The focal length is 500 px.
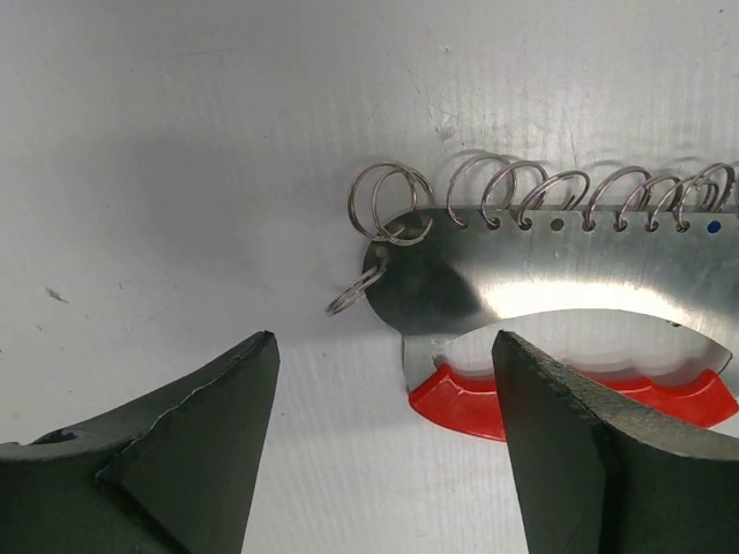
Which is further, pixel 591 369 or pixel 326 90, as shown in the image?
pixel 591 369

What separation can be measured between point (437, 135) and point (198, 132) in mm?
69

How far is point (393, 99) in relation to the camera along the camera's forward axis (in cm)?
14.3

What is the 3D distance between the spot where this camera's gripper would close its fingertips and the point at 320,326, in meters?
0.028

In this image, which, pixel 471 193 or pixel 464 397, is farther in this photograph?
pixel 464 397

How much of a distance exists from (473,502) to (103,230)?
0.162 m

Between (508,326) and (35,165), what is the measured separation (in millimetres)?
154

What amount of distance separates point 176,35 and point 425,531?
19.1 centimetres

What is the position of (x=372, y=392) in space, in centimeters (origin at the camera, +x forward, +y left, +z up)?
(17.4, -0.1, -4.0)

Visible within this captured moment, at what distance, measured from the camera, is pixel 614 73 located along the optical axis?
0.140 m

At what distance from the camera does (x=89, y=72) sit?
0.466 feet

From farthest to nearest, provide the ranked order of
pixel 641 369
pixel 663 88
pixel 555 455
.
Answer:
pixel 641 369
pixel 663 88
pixel 555 455

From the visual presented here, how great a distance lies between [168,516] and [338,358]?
0.312ft

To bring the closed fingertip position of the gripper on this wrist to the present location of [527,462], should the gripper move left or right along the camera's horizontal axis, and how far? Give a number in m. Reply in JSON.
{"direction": "right", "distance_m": 0.031}

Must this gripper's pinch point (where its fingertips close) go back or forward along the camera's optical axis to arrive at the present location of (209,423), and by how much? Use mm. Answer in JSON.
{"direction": "back", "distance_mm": 54}

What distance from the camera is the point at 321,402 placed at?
0.176 metres

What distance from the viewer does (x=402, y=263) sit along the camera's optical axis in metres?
0.158

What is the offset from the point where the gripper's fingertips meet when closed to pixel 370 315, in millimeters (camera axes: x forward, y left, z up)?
(16, 5, 7)

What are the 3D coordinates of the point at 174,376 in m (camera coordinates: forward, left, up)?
(0.173, 0.066, -0.034)

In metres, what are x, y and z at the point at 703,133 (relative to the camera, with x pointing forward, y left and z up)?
(0.145, -0.101, 0.043)

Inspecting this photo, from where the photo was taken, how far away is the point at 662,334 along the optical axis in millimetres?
166

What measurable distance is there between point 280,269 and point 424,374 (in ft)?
0.198

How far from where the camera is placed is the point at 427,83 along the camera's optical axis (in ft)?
0.465

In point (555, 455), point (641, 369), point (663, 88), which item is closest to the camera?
point (555, 455)

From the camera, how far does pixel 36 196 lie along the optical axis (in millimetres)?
153

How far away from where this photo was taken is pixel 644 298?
0.162 meters
